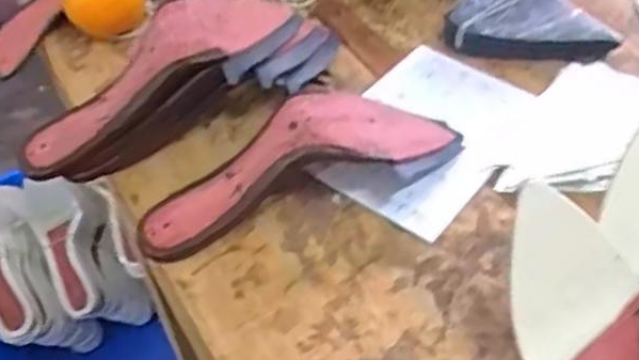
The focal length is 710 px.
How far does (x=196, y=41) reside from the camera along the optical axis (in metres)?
0.537

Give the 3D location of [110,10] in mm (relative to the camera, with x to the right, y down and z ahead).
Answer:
(-191, -155, 659)

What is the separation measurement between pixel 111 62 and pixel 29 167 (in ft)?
0.520

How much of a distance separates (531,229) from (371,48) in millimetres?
305

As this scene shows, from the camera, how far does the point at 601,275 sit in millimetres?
420

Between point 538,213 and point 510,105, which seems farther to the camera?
point 510,105

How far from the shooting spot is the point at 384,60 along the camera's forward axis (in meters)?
0.645

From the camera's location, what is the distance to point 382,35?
0.664 meters

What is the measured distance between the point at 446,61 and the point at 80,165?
315 millimetres

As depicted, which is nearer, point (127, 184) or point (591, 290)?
point (591, 290)

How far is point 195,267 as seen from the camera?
49.7 centimetres

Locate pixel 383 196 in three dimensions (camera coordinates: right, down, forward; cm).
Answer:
(4.8, 1.2, 53.3)

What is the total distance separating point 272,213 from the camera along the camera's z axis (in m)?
0.526

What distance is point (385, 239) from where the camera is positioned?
50.4cm

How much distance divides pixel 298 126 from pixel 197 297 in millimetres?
136

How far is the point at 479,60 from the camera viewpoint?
0.629 m

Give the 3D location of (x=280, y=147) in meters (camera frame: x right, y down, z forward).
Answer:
(-0.028, -0.023, 0.510)

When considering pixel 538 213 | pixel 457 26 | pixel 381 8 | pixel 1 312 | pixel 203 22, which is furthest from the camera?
pixel 1 312

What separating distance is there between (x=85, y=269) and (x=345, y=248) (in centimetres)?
84.6

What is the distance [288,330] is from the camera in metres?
0.463

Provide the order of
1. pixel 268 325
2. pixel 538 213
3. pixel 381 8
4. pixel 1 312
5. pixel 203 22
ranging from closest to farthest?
1. pixel 538 213
2. pixel 268 325
3. pixel 203 22
4. pixel 381 8
5. pixel 1 312

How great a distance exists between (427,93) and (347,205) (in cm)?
13.7

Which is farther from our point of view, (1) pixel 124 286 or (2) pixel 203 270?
(1) pixel 124 286
